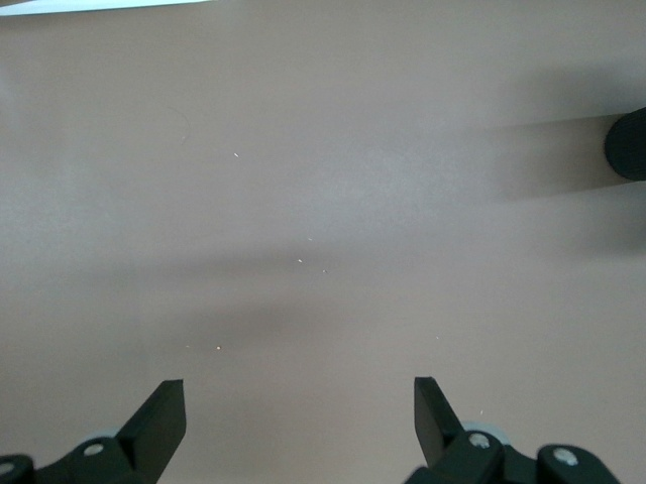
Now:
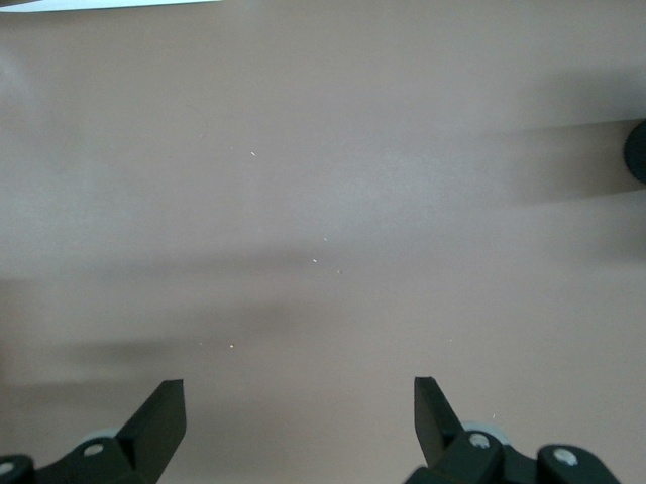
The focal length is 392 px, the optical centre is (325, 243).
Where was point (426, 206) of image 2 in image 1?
[410, 204]
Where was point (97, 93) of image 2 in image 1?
[78, 96]
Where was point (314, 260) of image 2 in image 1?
[299, 260]
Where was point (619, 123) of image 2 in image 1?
[599, 119]
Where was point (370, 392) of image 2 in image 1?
[359, 391]
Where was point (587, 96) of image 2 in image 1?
[568, 92]
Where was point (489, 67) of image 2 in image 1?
[469, 64]
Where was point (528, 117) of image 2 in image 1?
[509, 114]
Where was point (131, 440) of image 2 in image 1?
on the gripper
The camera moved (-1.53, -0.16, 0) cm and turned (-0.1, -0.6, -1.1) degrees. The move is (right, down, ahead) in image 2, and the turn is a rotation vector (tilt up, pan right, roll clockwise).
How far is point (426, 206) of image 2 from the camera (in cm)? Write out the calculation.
In image 1: (410, 204)
Lens distortion: small
With the camera's turn undone = (410, 204) rotated by (0.1, 0.6, 1.1) degrees = (415, 205)
Disparity in x = 415 - 426 = -11 px
Pixels from centre = 415 - 325 = 90 px
Depth = (focal length · move right - pixels from centre · move ahead) / disparity = (392 · (-1.53) - 90 · 0) / (-11) = (-599.76 - 0) / (-11) = -599.76 / (-11) = 54.5 cm
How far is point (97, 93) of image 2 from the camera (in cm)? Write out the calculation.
In image 1: (78, 96)
Lens distortion: small
With the camera's turn undone = (78, 96) rotated by (0.1, 0.6, 1.1) degrees = (86, 92)
Disparity in x = 86 - 97 = -11 px
Pixels from centre = 86 - 325 = -239 px
Depth = (focal length · move right - pixels from centre · move ahead) / disparity = (392 · (-1.53) - (-239) · 0) / (-11) = (-599.76 - 0) / (-11) = -599.76 / (-11) = 54.5 cm
